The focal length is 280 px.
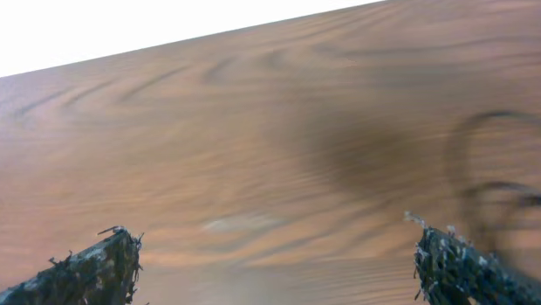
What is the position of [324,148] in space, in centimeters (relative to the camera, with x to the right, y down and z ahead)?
(6.3, -0.5, 33.1)

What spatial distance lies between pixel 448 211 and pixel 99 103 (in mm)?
483

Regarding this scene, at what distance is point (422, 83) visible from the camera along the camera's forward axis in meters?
0.343

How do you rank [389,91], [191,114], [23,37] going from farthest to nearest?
[23,37], [191,114], [389,91]

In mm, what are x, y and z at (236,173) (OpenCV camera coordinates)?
(-40, 25, 338)

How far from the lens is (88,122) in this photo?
41.9 centimetres

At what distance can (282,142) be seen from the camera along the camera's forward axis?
345 millimetres

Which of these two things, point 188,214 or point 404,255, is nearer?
point 404,255

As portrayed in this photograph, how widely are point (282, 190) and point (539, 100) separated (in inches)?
11.75

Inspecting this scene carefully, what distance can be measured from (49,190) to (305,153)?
34.8 cm

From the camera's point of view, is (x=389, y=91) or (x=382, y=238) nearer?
(x=382, y=238)

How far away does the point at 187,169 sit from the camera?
35.4 centimetres

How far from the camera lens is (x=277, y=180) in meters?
0.325

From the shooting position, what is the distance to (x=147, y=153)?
0.375m

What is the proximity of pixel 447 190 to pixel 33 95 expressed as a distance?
0.619 m

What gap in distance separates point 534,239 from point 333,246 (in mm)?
178

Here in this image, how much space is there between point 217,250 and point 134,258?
219mm

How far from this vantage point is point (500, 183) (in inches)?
10.97

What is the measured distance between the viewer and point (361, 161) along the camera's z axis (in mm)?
315

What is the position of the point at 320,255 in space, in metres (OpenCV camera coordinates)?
(0.050, 0.103, 0.282)

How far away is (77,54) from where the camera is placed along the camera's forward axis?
46.9 centimetres

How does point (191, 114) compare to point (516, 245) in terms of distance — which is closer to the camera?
point (516, 245)

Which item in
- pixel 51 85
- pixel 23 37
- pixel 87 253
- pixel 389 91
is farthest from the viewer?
pixel 51 85
